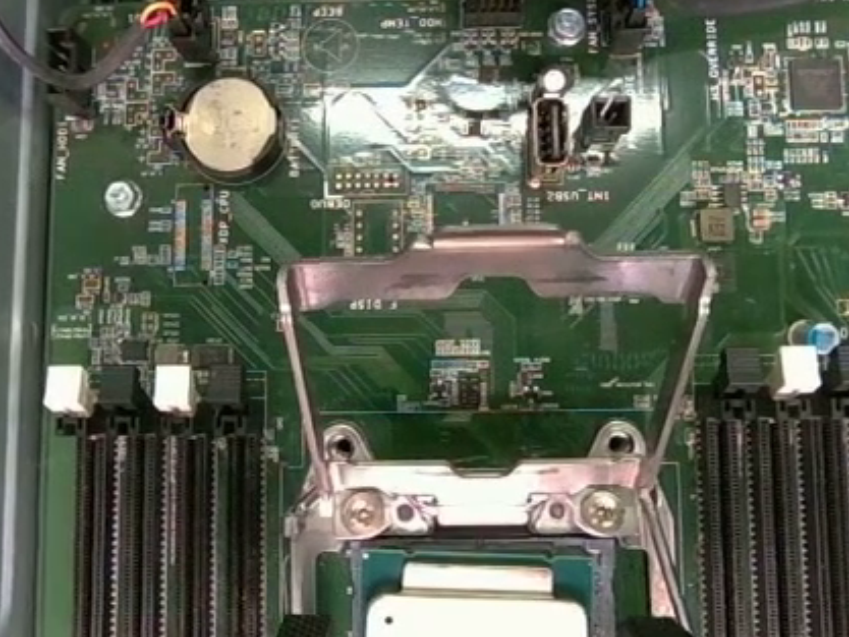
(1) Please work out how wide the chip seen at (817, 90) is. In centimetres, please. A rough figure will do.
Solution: 1 centimeter
